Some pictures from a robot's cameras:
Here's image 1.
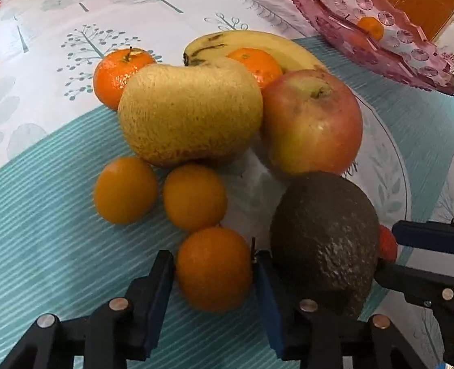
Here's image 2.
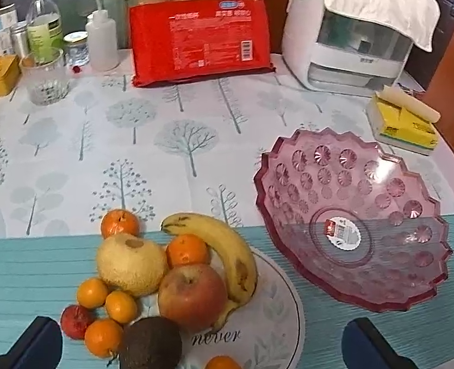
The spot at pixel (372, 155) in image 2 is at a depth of 47 centimetres.
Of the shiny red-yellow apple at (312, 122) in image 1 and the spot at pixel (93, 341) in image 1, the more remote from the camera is the shiny red-yellow apple at (312, 122) in image 1.
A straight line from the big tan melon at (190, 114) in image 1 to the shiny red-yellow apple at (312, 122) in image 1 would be 6 centimetres long.
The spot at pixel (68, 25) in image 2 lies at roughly 61 centimetres from the camera.
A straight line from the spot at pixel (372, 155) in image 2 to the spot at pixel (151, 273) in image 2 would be 36 centimetres long.
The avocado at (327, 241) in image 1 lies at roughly 9 centimetres from the camera.
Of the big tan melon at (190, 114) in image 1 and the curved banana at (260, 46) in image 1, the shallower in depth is the big tan melon.
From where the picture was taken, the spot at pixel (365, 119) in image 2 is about 65 centimetres away.
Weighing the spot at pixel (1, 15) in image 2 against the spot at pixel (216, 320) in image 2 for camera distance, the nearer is the spot at pixel (216, 320) in image 2.
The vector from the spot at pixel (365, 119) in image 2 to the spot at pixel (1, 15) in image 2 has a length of 82 centimetres.
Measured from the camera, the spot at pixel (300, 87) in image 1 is 12 centimetres away.
